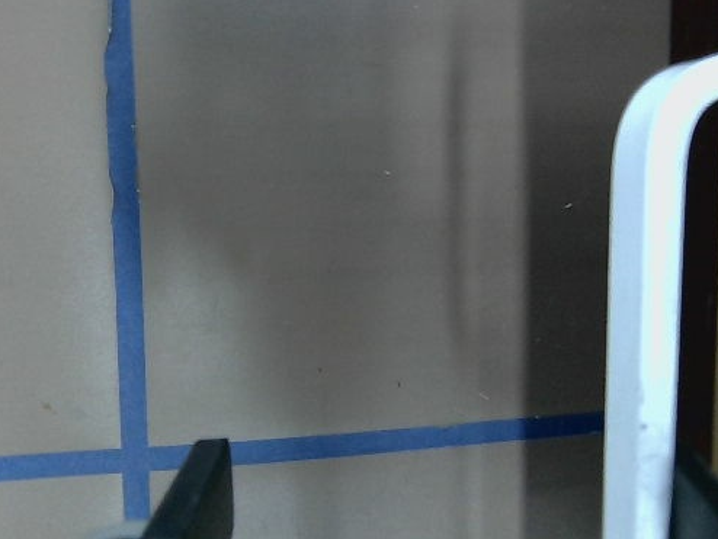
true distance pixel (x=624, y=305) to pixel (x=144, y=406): 0.203 metres
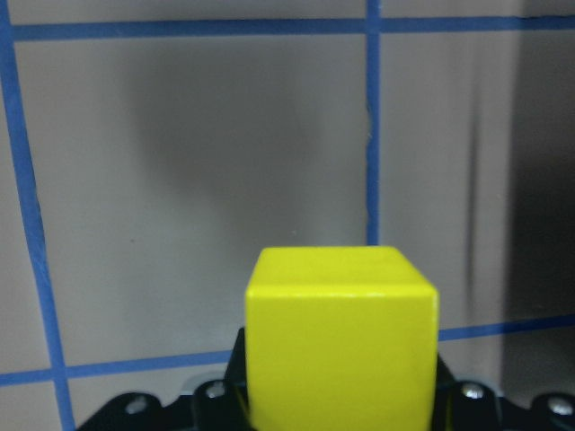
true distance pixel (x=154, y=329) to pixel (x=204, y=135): 0.151 metres
